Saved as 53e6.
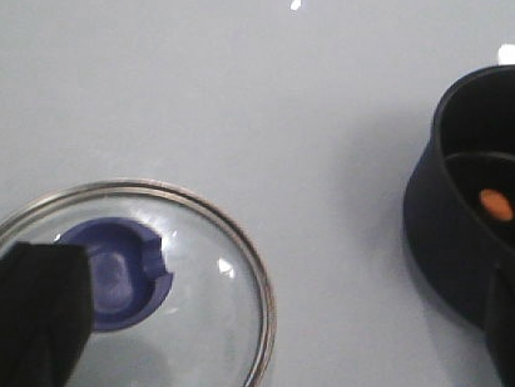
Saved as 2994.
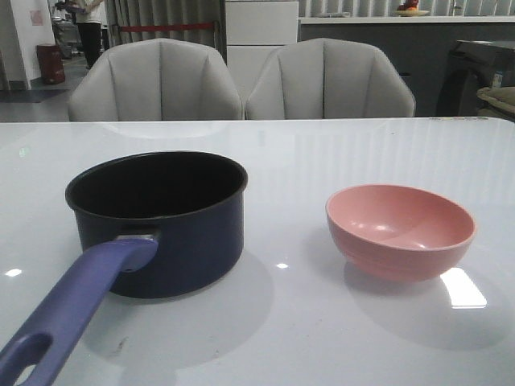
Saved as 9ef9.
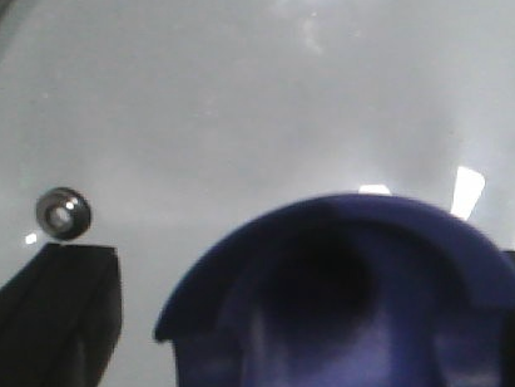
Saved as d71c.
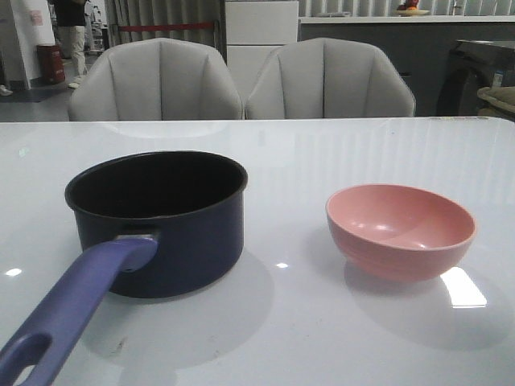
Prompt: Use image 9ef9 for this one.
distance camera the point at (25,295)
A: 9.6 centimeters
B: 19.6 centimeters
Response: A: 9.6 centimeters

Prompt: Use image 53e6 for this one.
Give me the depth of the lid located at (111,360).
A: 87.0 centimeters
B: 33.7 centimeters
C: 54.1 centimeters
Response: B: 33.7 centimeters

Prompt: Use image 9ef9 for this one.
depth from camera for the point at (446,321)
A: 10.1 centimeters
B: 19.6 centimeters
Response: A: 10.1 centimeters

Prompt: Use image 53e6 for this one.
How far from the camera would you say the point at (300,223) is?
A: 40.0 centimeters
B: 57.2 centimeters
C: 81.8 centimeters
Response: A: 40.0 centimeters

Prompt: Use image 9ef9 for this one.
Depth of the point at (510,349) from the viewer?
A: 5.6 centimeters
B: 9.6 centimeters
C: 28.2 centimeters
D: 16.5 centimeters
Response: B: 9.6 centimeters

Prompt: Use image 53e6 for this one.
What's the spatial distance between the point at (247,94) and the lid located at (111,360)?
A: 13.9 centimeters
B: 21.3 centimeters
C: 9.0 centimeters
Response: B: 21.3 centimeters

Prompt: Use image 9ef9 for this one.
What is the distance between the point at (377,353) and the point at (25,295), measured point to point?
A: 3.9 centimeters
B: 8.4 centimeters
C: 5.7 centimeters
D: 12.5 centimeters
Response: C: 5.7 centimeters

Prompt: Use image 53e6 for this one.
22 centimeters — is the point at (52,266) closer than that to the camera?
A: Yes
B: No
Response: A: Yes

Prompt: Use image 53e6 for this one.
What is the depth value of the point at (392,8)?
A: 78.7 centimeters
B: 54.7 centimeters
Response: B: 54.7 centimeters

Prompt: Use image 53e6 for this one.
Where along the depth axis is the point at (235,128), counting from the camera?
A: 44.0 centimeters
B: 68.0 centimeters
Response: A: 44.0 centimeters

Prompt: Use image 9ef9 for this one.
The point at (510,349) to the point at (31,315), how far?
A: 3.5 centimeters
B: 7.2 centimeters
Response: B: 7.2 centimeters

